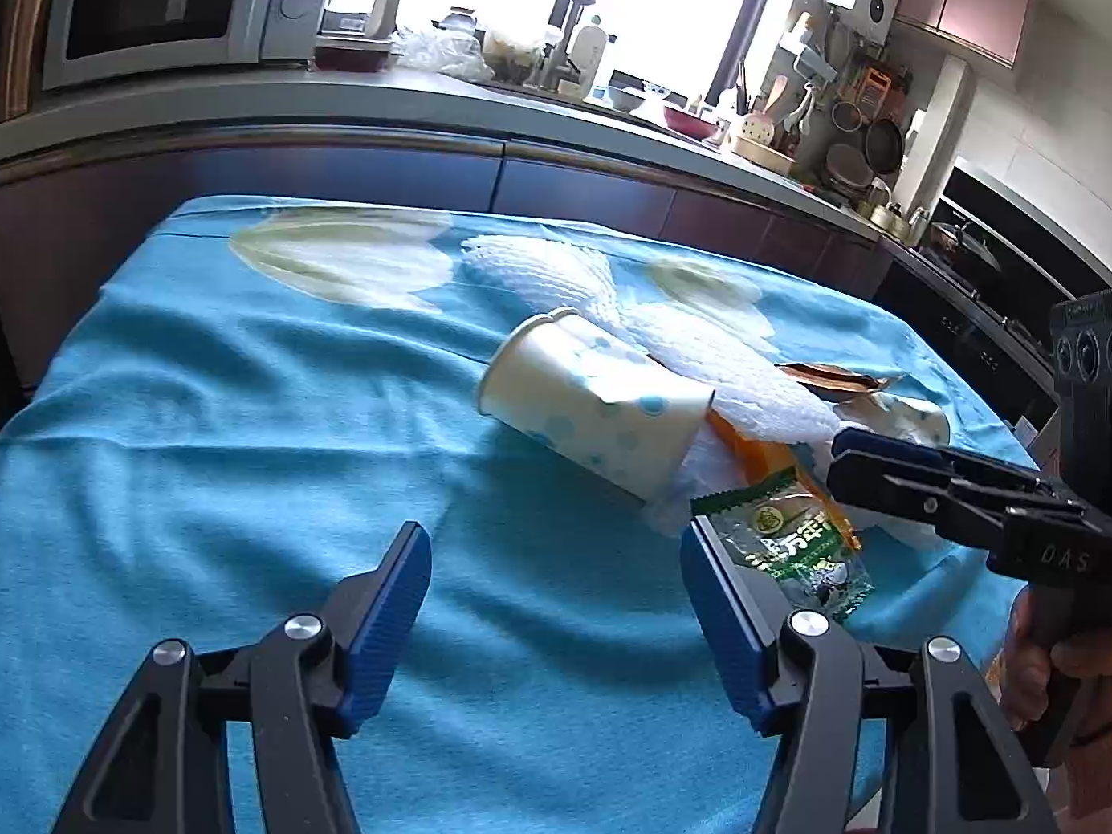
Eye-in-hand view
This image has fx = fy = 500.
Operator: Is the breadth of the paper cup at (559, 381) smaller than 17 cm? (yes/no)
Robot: Yes
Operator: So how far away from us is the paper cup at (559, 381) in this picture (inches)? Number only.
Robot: 6.9
